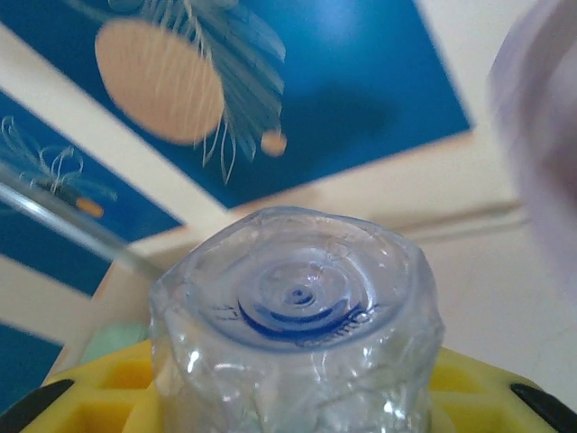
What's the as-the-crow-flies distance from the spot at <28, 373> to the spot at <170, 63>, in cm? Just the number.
67.8
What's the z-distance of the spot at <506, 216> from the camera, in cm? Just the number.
45.2
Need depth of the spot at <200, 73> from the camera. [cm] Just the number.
41.0
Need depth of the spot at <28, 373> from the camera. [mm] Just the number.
693
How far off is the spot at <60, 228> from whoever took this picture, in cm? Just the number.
78.9
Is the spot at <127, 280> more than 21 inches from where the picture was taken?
yep
